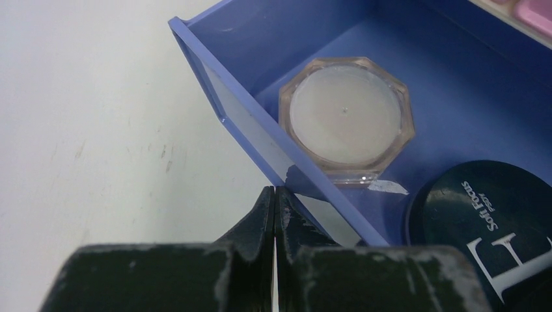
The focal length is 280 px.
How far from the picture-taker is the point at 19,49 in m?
0.305

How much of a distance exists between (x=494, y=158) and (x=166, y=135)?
273 mm

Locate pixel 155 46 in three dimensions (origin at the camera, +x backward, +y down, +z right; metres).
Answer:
(-0.299, -0.119, -0.133)

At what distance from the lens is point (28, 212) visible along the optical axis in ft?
0.779

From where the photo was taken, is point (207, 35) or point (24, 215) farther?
point (24, 215)

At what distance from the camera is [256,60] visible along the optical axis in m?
0.211

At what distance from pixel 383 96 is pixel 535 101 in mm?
122

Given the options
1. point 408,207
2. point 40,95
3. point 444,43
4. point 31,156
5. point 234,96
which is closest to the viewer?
point 234,96

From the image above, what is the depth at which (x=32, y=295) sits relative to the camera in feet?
0.700

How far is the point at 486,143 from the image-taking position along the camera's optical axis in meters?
0.215

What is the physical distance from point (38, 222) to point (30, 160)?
0.203ft

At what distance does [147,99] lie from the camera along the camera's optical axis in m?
0.275

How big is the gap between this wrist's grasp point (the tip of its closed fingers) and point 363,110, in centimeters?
7.7

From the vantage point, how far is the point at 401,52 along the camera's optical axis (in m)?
0.241

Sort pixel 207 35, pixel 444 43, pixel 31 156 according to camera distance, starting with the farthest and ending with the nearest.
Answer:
pixel 31 156 > pixel 444 43 > pixel 207 35

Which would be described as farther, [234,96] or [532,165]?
[532,165]

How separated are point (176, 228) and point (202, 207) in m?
0.026

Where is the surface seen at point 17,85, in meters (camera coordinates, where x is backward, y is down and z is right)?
(-0.287, -0.074, -0.271)

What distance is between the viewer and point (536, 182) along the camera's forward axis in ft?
0.553

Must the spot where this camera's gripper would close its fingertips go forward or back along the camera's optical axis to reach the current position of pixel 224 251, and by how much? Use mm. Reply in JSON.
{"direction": "back", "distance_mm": 115}

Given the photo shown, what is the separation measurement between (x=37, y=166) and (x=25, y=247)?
71mm

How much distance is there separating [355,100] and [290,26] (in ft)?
0.254

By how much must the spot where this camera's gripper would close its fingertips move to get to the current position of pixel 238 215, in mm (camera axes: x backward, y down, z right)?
(-81, 29, -32)

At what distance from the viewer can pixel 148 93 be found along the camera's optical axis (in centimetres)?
27.7

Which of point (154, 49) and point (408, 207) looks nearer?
point (408, 207)

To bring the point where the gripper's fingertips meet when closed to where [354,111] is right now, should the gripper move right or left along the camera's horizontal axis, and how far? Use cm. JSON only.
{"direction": "right", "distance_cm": 4.8}

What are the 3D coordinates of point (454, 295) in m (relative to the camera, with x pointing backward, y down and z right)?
(-0.030, 0.015, 0.019)
